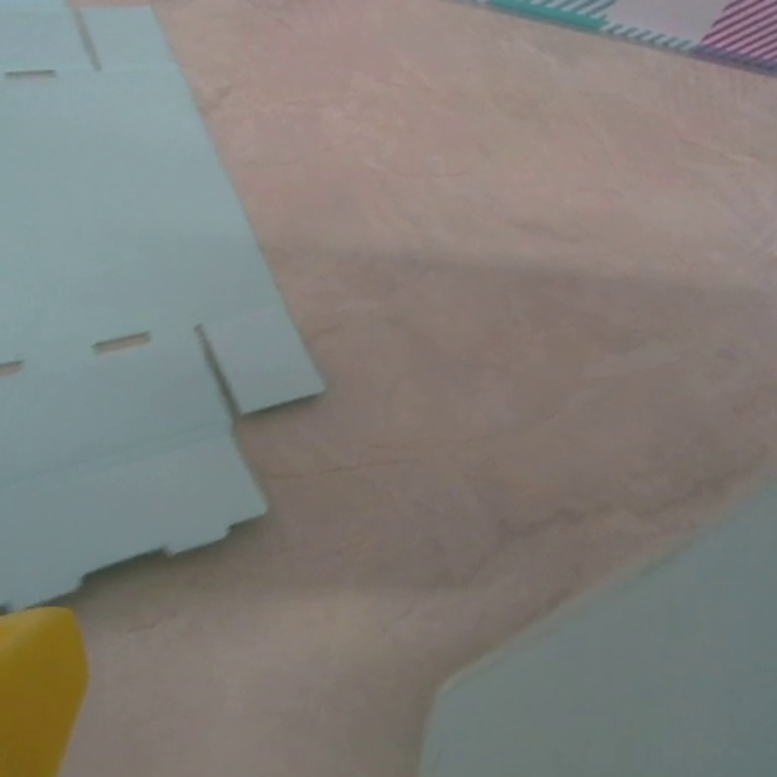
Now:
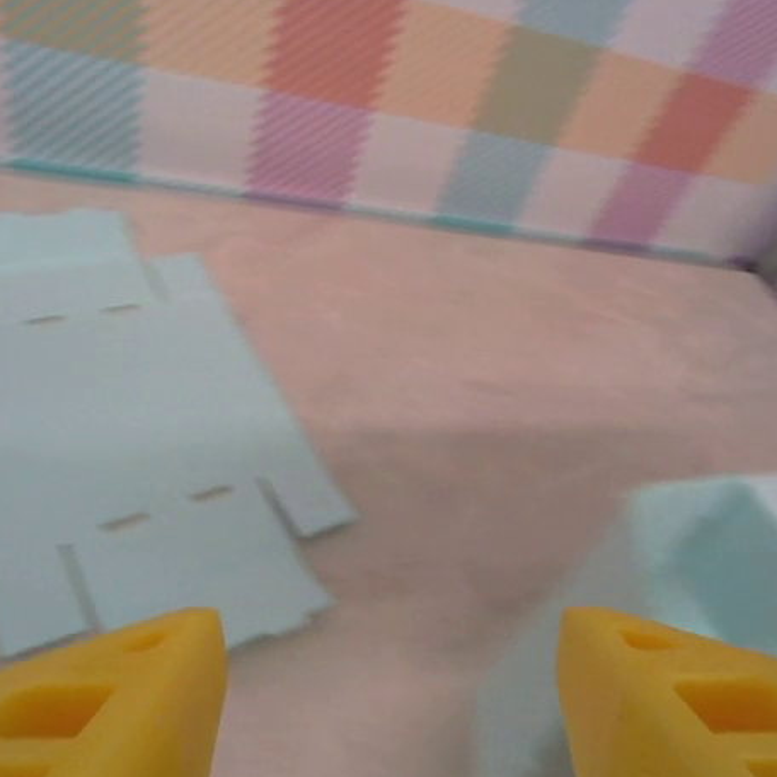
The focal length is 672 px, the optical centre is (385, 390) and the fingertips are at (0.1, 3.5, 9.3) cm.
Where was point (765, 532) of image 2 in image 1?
out of view
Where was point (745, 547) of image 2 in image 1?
out of view
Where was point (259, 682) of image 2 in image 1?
[148, 614]
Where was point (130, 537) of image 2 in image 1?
out of view
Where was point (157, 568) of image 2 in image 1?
[26, 441]
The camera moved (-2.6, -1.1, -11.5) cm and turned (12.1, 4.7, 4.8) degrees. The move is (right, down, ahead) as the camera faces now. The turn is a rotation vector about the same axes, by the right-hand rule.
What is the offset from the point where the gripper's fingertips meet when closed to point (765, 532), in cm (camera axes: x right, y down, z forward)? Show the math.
Same point in image 1: out of view, so can't triangulate
Estimated depth ≈ 18.7 cm
Right of the camera = (x - centre x) * depth / focal length = (765 - 385) * 18.7 / 672 = 10.6 cm
Down from the camera = (y - centre y) * depth / focal length = (532 - 390) * 18.7 / 672 = 4.0 cm
Offset = (right, down, depth) - fingertips = (10.6, 4.0, 18.7) - (0.1, 3.5, 9.3) = (10.5, 0.5, 9.4) cm
Between the fingers? no
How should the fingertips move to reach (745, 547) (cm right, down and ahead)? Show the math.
Same point in image 1: out of view, so can't triangulate
Estimated depth ≈ 19.4 cm
Right of the camera = (x - centre x) * depth / focal length = (745 - 385) * 19.4 / 672 = 10.4 cm
Down from the camera = (y - centre y) * depth / focal length = (547 - 390) * 19.4 / 672 = 4.5 cm
Offset = (right, down, depth) - fingertips = (10.4, 4.5, 19.4) - (0.1, 3.5, 9.3) = (10.3, 1.0, 10.1) cm
Between the fingers? no
